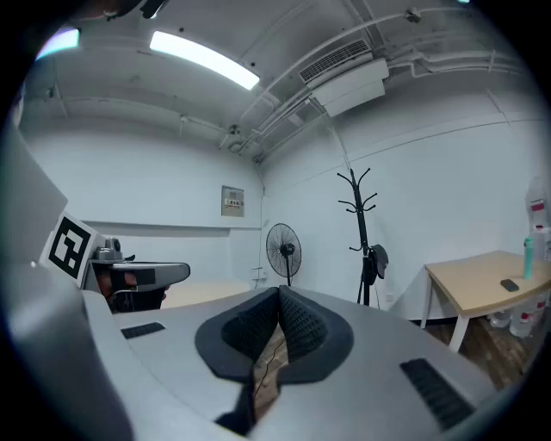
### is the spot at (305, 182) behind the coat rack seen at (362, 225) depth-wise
Yes.

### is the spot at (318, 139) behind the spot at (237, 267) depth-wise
No.

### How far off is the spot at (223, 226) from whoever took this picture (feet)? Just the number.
7.2

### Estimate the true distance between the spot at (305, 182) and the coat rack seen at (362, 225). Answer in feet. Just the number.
4.5

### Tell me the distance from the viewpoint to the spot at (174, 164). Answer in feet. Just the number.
5.6

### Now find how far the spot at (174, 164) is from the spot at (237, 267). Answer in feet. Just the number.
6.9

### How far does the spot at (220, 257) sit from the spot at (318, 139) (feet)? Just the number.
8.8

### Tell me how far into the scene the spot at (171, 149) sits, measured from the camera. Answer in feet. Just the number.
5.4

